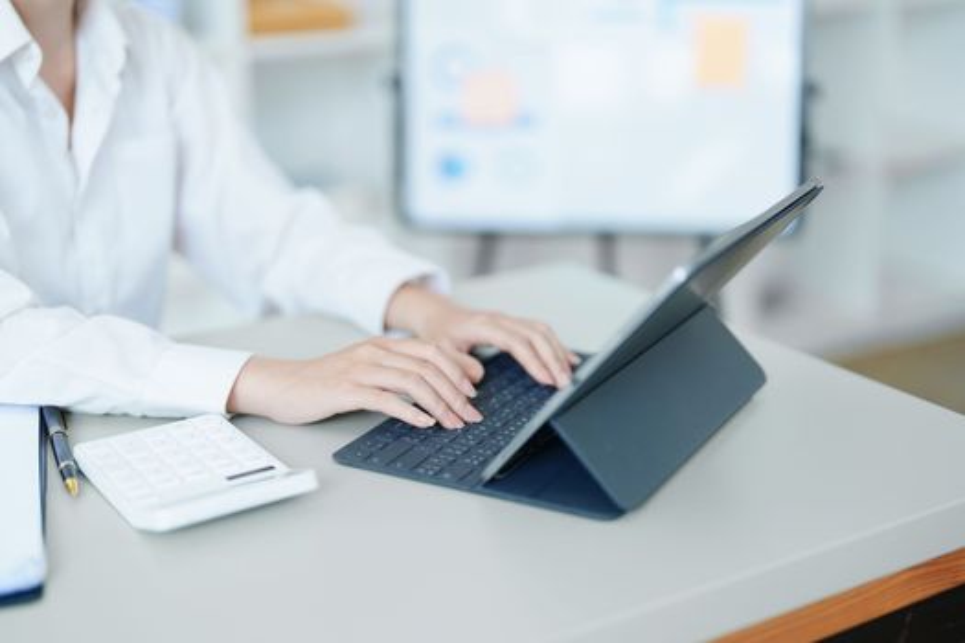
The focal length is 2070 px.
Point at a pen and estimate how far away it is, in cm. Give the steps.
Location: (61, 449)
Opposite edges: (48, 406), (76, 495)
Span in pixels = √((76 - 48)² + (495 - 406)²) = 93 px
Physical span ≈ 7.1 cm
Distance from the camera = focal length × physical span / span in pixels = 2070 × 7.1 / 93 = 158.0 cm
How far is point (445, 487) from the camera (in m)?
1.527
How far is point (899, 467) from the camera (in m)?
1.566
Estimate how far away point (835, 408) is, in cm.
168.7
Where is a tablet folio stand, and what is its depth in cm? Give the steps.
Location: (635, 423)
Opposite edges: (517, 500), (745, 349)
Span in pixels = √((745 - 517)² + (500 - 349)²) = 273 px
Physical span ≈ 20.4 cm
Distance from the camera = focal length × physical span / span in pixels = 2070 × 20.4 / 273 = 154.7 cm
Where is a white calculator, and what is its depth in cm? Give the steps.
Location: (186, 473)
Opposite edges: (81, 469), (315, 478)
Span in pixels = √((315 - 81)² + (478 - 469)²) = 234 px
Physical span ≈ 17.2 cm
Distance from the camera = focal length × physical span / span in pixels = 2070 × 17.2 / 234 = 152.2 cm
